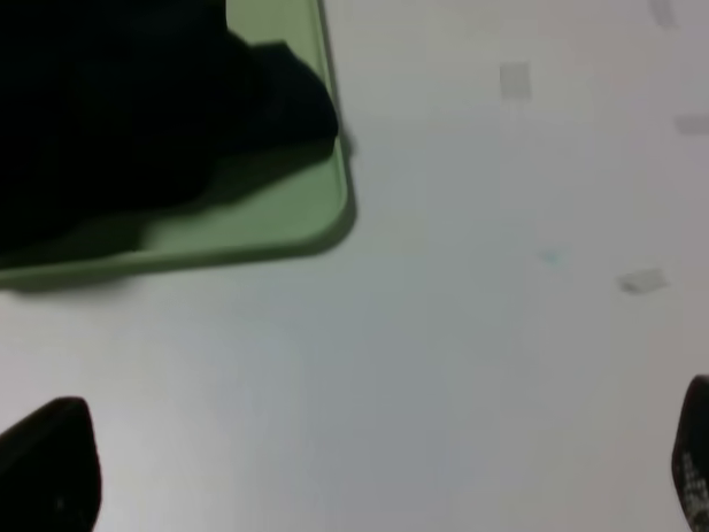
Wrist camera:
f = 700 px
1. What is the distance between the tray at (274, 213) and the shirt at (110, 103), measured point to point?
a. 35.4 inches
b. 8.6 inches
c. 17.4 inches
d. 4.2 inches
d
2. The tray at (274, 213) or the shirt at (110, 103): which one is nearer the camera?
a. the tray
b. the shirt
b
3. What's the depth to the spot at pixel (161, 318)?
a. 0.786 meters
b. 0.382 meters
b
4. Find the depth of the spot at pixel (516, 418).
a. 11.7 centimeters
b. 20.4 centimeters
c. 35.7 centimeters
c
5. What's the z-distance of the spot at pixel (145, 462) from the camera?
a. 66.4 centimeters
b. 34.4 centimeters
b
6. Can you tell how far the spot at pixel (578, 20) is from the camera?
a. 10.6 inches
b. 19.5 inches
b
